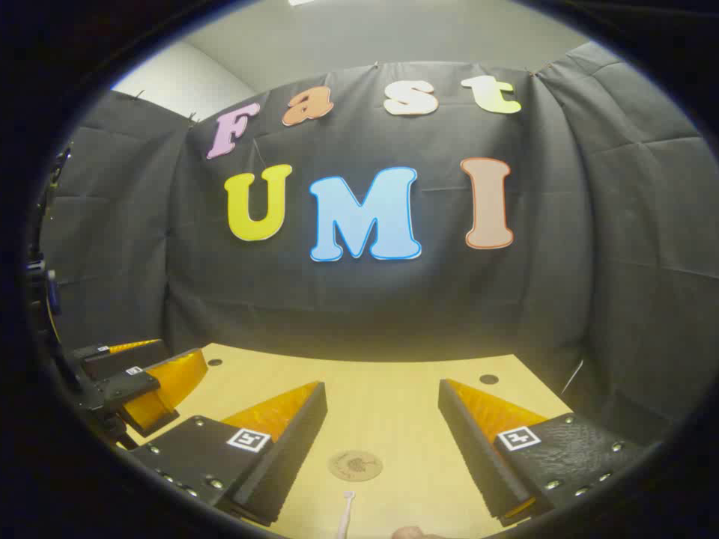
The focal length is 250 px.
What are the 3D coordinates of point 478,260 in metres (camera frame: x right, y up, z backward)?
(0.339, 0.032, -0.628)

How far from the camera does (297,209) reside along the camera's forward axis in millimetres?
791

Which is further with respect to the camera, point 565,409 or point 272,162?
point 272,162

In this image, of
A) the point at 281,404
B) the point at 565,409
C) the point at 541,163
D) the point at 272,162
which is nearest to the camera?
the point at 281,404

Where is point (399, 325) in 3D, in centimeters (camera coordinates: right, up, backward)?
(12.1, -19.5, -71.7)

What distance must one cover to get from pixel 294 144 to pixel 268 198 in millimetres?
250

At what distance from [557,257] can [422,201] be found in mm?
466

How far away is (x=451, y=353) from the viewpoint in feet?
2.24

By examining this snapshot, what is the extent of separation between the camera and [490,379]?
505mm

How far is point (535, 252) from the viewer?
1.891 feet

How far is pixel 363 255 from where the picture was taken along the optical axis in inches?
28.80

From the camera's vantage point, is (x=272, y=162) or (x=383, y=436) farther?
(x=272, y=162)

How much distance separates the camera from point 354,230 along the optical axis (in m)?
0.73

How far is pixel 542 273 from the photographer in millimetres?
571

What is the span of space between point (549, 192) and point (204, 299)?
137.9cm

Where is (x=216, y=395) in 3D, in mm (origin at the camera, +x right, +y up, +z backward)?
(-383, -360, -460)

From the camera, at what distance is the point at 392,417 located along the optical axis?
416 millimetres

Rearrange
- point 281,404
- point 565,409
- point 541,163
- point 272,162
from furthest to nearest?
point 272,162, point 541,163, point 565,409, point 281,404

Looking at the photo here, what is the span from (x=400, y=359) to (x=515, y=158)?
0.84 meters

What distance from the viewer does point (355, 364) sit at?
68.5 cm

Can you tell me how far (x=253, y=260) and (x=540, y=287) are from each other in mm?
985

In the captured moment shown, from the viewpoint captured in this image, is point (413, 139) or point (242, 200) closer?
point (413, 139)

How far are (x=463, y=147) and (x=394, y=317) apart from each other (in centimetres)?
64.8
